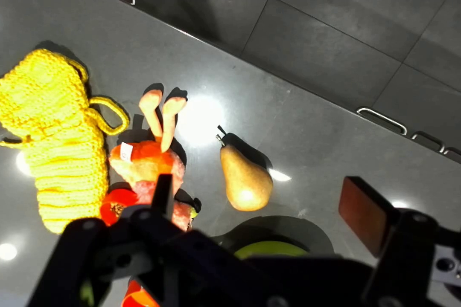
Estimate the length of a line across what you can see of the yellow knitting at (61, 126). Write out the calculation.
Physical span ≈ 22.6 cm
Edge pixels: (24, 58), (102, 200)
Apparent span = √((102 − 24)² + (200 − 58)²) = 162 px
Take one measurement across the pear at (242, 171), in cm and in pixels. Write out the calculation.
Physical span ≈ 5.6 cm
Edge pixels: (224, 175), (264, 168)
Apparent span = √((264 − 224)² + (175 − 168)²) = 41 px
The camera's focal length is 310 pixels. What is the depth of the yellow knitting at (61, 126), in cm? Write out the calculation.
Depth = focal length × physical span / apparent span = 310 × 22.6 / 162 = 43.2 cm
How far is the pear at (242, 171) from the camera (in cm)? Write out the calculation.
Depth = focal length × physical span / apparent span = 310 × 5.6 / 41 = 42.3 cm
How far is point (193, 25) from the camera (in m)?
1.28
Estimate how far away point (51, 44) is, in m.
0.43
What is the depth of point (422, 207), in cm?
48.7
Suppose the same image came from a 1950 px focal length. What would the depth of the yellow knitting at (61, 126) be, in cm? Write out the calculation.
Depth = focal length × physical span / apparent span = 1950 × 22.6 / 162 = 272.0 cm
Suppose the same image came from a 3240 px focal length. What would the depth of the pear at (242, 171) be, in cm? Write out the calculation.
Depth = focal length × physical span / apparent span = 3240 × 5.6 / 41 = 442.5 cm
